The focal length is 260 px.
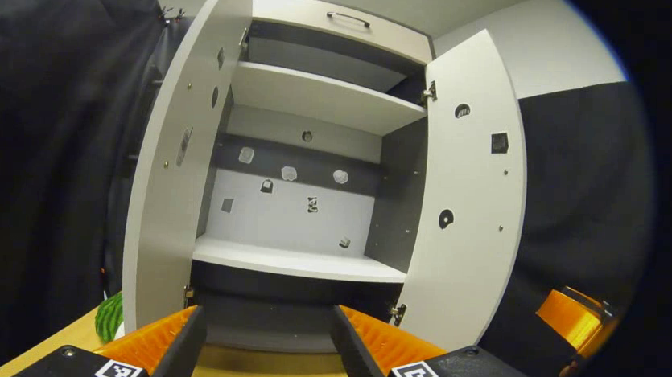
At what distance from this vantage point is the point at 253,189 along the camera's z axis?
192 millimetres

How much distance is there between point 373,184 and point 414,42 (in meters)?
0.154

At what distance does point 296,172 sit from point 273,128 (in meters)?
0.045

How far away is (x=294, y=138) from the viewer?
205 mm

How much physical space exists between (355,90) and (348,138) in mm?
73

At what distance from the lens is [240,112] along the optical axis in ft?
0.619

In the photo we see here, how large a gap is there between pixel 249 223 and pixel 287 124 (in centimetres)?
9.6

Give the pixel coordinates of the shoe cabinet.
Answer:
(311, 170)

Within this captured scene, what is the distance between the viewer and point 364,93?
15.7cm

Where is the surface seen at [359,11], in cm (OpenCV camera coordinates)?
(3.3, -17.0, 17.2)

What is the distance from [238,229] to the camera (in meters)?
0.186

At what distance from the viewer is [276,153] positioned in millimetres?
199

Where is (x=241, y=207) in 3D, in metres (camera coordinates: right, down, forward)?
(-0.072, 0.017, 0.188)

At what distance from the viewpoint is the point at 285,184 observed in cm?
20.1

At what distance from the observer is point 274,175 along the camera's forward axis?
0.649ft
